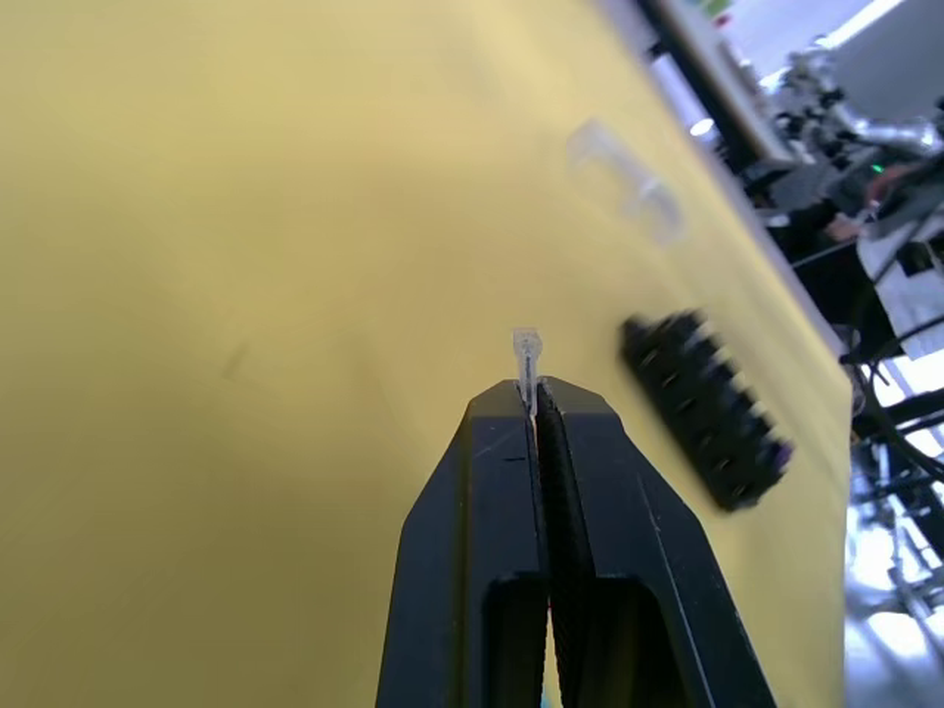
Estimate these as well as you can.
Query: Before I pick it up, is the fuse box wider than 2 centimeters? Reply YES or NO.
Result: YES
